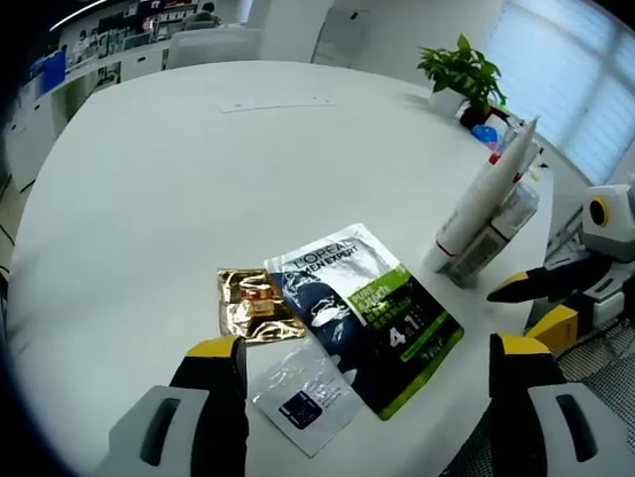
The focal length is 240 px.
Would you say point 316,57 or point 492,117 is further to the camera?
point 316,57

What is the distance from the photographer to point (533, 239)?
13.36 inches

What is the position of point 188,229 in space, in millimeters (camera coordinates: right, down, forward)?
(-126, -8, 212)

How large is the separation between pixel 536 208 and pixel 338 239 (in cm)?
19.4

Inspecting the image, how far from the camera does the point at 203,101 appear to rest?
1.380 ft

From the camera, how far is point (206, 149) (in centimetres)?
30.2

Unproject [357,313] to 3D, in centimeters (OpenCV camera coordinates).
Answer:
(3.1, 6.1, 18.7)

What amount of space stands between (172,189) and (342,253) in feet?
0.68

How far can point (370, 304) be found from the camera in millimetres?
194

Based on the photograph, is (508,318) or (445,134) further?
(445,134)

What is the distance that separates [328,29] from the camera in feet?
7.63

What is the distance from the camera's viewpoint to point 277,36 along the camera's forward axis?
1.89 m

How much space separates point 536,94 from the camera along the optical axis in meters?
1.07

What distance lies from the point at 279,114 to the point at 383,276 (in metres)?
0.37

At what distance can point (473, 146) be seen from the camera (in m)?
0.63

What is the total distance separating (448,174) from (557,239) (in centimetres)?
189.8

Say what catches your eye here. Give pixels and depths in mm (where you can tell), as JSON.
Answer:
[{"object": "tall white tube", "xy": [490, 182], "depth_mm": 151}, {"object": "white round table", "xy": [175, 182], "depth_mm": 249}, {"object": "small clear sachet", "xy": [302, 399]}, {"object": "potted plant", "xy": [464, 68], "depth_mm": 637}, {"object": "gold sachet", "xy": [255, 304], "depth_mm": 179}]

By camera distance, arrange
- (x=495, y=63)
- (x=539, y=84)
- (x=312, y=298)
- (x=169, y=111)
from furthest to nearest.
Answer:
1. (x=495, y=63)
2. (x=539, y=84)
3. (x=169, y=111)
4. (x=312, y=298)
